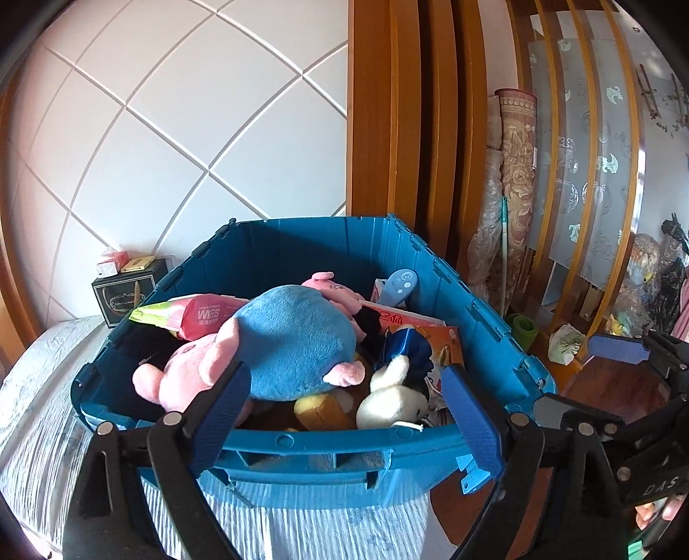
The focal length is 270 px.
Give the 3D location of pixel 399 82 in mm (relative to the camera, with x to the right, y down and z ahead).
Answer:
(156, -583, 554)

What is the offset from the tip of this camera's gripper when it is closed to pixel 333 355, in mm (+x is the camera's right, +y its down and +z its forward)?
(-7, 9, 46)

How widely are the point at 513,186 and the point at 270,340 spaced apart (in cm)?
106.2

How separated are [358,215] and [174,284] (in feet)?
1.878

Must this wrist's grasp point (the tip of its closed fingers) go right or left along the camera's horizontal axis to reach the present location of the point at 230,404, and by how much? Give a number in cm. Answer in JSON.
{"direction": "left", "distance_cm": 4.4}

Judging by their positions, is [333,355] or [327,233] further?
[327,233]

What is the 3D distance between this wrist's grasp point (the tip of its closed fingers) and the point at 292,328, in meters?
0.059

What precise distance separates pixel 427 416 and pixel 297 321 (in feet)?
0.434

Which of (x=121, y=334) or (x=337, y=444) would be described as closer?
(x=337, y=444)

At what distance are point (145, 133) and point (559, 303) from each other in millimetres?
1718

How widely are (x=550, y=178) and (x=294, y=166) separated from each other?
107.7 cm

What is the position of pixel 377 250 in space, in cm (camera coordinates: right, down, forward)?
(8.2, -10.1, 64.9)

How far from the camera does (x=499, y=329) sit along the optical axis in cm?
21.2

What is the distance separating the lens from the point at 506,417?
0.070 m

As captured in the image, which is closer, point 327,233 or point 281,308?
point 281,308

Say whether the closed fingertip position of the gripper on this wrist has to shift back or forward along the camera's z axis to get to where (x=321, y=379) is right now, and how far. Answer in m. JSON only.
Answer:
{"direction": "forward", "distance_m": 0.047}

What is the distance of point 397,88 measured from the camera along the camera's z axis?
569 mm

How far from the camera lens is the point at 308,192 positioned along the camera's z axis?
79.2 cm

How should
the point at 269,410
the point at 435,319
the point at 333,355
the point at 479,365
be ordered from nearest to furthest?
the point at 333,355, the point at 269,410, the point at 479,365, the point at 435,319

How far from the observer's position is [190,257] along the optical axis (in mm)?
367

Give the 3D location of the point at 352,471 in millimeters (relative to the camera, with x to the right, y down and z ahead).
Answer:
(6, 115, 142)

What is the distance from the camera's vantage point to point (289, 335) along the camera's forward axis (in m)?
0.175

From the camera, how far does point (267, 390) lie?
0.564 feet

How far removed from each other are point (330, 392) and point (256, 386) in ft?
0.183

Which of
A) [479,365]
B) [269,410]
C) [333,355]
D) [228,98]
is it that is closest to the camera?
[333,355]

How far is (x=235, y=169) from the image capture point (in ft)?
2.258

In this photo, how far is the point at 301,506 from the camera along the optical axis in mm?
271
